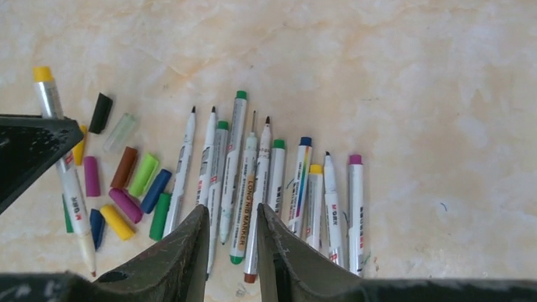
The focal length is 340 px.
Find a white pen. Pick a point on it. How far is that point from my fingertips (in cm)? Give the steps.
Where the fingertips would meet: at (233, 211), depth ~ 14.9 cm
White pen: at (265, 137), depth ~ 27.8 cm
Forward = object depth - fingertip depth = 27.8 - 14.9 = 12.9 cm
Right of the fingertips ~ 2.3 cm
Down from the fingertips ~ -4.3 cm
Distance = sqrt(forward**2 + right**2 + down**2) = sqrt(12.9**2 + 2.3**2 + (-4.3)**2) = 13.8 cm
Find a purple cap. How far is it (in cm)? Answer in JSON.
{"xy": [355, 158], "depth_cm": 25.3}
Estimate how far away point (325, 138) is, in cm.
26.9
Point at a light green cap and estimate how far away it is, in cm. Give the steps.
Pixel: (149, 164)
Opposite edges: (134, 196), (153, 156)
Span in pixels = sqrt((153 - 134)**2 + (196 - 156)**2) = 44 px
True span ~ 4.1 cm
Depth = focal length * true span / span in pixels = 340 * 4.1 / 44 = 31.7 cm
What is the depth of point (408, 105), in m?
0.252
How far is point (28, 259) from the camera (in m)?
0.351
